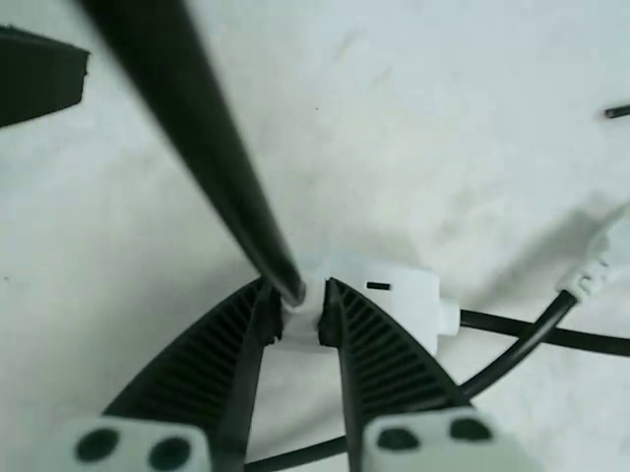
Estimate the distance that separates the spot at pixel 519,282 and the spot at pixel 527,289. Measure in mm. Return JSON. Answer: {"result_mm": 3}
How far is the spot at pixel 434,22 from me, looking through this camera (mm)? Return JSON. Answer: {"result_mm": 163}
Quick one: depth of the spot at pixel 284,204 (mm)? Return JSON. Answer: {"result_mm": 154}
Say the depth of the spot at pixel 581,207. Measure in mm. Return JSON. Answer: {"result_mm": 155}
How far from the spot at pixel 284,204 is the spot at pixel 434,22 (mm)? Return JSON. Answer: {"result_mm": 87}
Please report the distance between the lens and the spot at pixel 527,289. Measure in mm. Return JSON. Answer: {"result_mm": 151}
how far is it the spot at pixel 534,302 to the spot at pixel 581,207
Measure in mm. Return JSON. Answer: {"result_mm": 38}
